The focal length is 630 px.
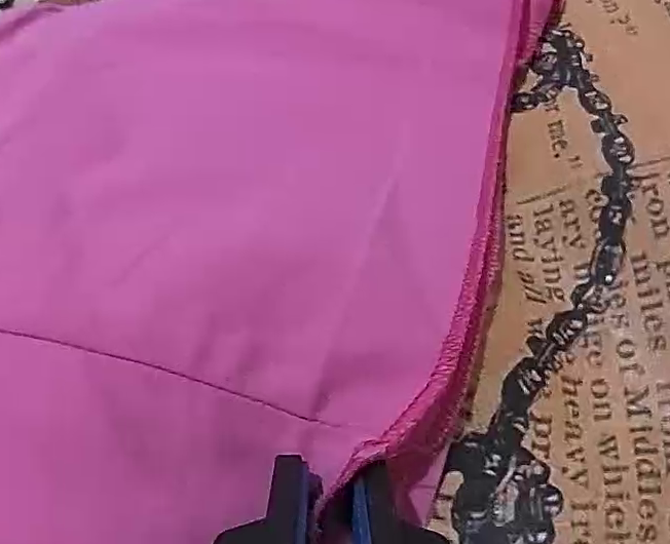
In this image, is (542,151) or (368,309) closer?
(368,309)

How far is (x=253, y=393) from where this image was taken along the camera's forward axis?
0.12 m

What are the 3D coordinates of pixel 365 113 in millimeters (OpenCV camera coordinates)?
(9, -45, 177)

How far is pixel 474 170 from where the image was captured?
170 millimetres

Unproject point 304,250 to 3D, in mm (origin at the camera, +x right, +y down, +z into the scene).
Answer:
(-7, -5, 143)

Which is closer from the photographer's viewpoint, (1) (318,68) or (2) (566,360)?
(2) (566,360)

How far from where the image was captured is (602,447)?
0.14 meters

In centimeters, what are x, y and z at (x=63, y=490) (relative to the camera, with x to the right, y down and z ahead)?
(-5.0, 4.0, 10.5)

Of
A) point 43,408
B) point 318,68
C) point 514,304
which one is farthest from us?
point 318,68

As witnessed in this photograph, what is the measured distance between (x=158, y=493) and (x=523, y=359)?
0.09 metres

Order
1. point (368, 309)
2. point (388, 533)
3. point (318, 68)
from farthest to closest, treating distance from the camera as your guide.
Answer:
point (318, 68) → point (368, 309) → point (388, 533)

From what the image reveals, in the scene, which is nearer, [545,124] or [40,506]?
[40,506]

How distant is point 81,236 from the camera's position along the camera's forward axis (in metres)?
0.14

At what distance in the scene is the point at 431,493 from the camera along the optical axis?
12.8cm

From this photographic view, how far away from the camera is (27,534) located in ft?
0.32

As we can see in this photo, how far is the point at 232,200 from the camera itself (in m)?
0.15

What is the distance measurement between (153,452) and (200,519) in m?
0.02

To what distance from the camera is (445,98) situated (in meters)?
0.19

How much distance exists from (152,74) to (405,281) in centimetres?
10.1

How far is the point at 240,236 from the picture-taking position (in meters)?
0.14

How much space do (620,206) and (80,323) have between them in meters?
0.14

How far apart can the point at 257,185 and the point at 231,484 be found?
0.244 ft

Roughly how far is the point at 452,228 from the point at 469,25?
94mm
